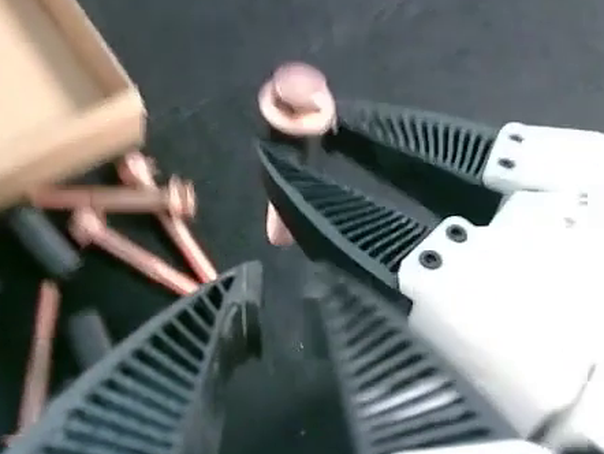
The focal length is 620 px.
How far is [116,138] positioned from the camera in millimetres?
301

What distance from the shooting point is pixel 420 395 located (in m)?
0.090

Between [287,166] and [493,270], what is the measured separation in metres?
0.066

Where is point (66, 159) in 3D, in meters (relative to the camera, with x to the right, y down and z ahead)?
(-0.112, -0.032, 0.296)

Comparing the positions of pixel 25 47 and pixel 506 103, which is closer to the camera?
pixel 25 47

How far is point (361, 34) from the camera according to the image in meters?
0.382

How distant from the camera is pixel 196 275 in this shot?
1.017 feet

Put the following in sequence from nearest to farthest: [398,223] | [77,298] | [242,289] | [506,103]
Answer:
[242,289] → [398,223] → [77,298] → [506,103]

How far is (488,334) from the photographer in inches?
5.53

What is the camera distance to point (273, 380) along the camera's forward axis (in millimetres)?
306

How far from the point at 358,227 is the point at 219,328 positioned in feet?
0.226

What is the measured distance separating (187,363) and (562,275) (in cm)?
9.3

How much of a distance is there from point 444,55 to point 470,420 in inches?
13.63

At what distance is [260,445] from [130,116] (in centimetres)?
16.4

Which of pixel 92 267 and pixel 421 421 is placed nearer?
pixel 421 421

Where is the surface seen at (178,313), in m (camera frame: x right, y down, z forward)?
(-0.022, 0.015, 0.112)

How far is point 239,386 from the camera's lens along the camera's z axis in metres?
0.301

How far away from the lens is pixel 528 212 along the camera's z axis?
0.165 meters

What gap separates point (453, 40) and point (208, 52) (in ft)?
0.534

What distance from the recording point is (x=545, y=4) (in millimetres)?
434

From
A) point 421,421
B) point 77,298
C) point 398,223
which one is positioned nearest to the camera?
point 421,421

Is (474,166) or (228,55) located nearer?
(474,166)

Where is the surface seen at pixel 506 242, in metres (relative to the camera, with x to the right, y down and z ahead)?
(0.051, 0.004, 0.155)
